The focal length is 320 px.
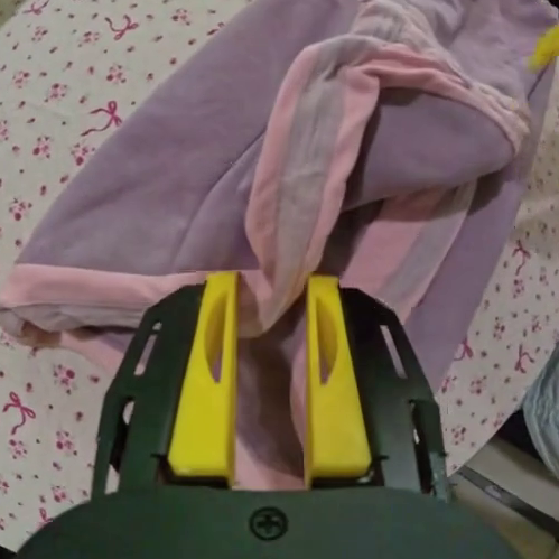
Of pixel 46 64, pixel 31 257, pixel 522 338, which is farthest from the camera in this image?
pixel 522 338

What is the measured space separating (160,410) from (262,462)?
14.8cm

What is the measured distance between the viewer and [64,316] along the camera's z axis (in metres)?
0.148

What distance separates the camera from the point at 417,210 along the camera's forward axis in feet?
0.606

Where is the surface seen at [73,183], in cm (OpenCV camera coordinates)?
(-11.6, -5.4, 15.0)

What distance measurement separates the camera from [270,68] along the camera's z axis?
17.2 cm

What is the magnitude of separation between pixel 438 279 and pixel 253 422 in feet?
0.498

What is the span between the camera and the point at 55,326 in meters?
0.154

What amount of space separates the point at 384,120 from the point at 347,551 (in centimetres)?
17.5

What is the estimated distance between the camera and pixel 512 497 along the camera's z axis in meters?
0.365

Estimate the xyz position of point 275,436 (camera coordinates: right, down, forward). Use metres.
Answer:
(-0.002, 0.101, 0.188)

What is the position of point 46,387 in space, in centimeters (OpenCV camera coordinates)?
(-15.3, 7.2, 16.6)

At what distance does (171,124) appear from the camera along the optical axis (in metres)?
0.162

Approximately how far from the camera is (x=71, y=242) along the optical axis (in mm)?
145

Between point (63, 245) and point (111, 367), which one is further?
point (111, 367)

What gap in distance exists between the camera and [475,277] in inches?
7.90

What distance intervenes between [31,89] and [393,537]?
1.009ft

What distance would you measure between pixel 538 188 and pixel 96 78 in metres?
0.409

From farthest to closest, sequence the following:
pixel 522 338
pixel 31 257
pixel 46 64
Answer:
1. pixel 522 338
2. pixel 46 64
3. pixel 31 257

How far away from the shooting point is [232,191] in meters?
0.161

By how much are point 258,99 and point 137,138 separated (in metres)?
0.075

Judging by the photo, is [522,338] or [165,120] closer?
[165,120]
